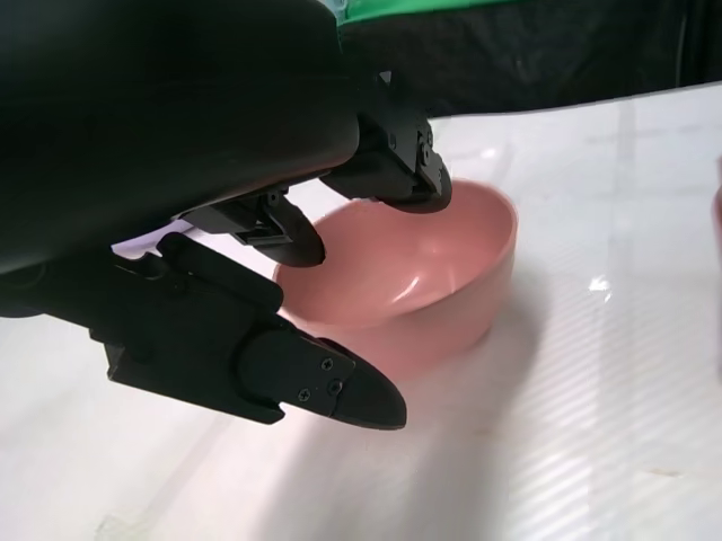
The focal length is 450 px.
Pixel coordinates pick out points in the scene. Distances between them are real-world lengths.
From the point at x=142, y=482 to the point at x=342, y=410 it is 14.7 centimeters.
The estimated depth of the point at x=351, y=124 from the camera is 8.8 centimeters.
In the comparison between the point at x=342, y=410 and the point at x=640, y=491, the closer to the camera is the point at x=342, y=410.
Looking at the point at x=328, y=348 and the point at x=225, y=522, what sits nearer the lens is the point at x=328, y=348.
From where the picture was taken, the point at x=556, y=358 is about 19.9 centimeters away.
The point at x=142, y=482 lies at roughly 20.3 centimeters from the camera.
Going straight from the point at x=328, y=348 to the point at x=225, y=522 covers 11.4 centimeters.
